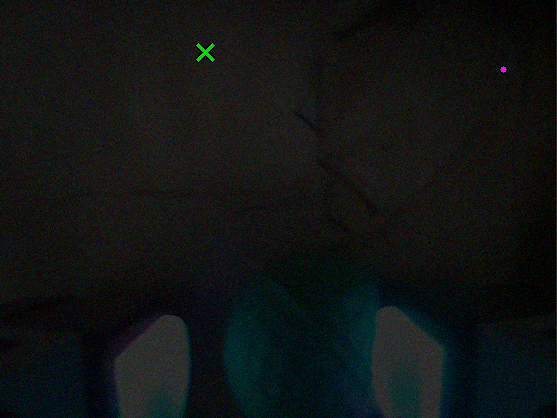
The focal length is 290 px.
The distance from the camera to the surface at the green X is 2.6 in.
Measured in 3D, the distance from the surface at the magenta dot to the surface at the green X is 3.0 in.
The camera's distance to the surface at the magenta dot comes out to 2.6 in.
